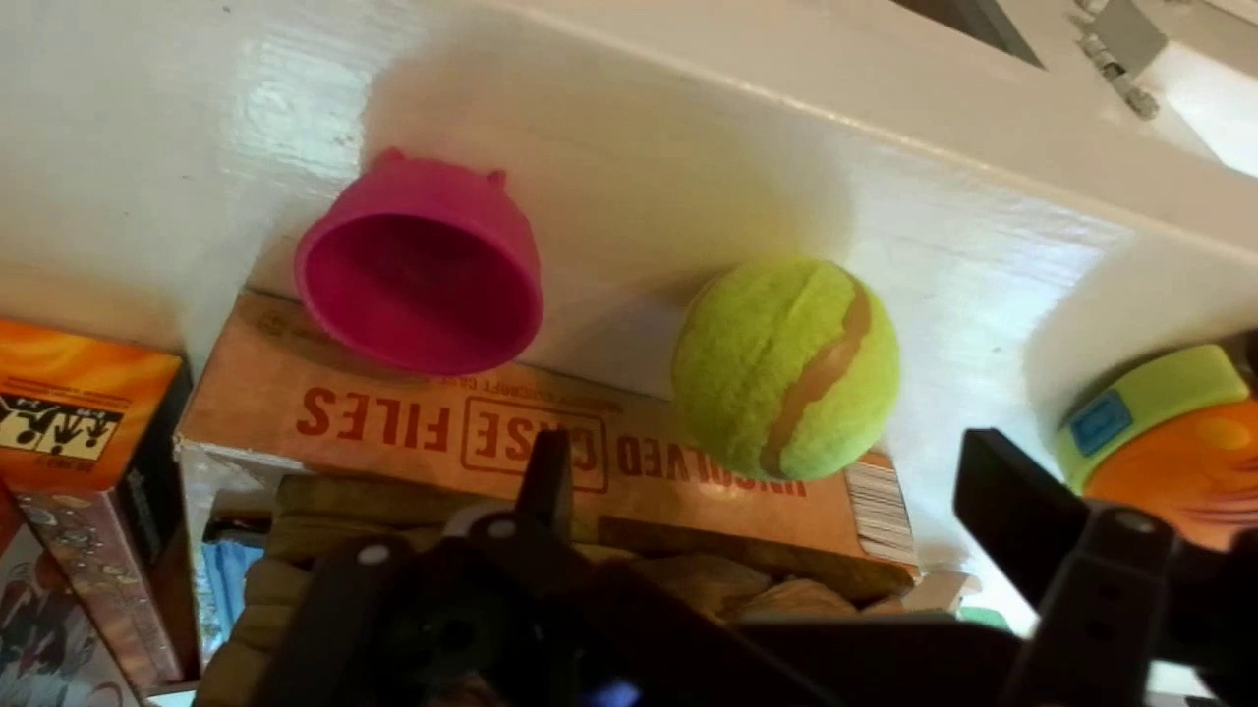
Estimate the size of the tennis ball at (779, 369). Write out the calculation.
Physical size ≈ 5.9 cm
Opposite edges: (672, 369), (898, 369)
Size in the image = 898 − 672 = 226 px
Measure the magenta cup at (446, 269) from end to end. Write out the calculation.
Physical size ≈ 5.4 cm
Opposite edges: (302, 239), (539, 289)
Size in the image = √((539 − 302)² + (289 − 239)²) = 242 px
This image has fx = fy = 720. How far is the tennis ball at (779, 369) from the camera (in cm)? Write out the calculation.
Depth = focal length × physical size / size in the image = 720 × 5.9 / 226 = 18.8 cm
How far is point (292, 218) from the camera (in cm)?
20.0
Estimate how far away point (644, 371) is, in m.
0.252
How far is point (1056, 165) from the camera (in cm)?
20.3
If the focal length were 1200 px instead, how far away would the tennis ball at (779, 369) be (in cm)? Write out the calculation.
Depth = focal length × physical size / size in the image = 1200 × 5.9 / 226 = 31.3 cm
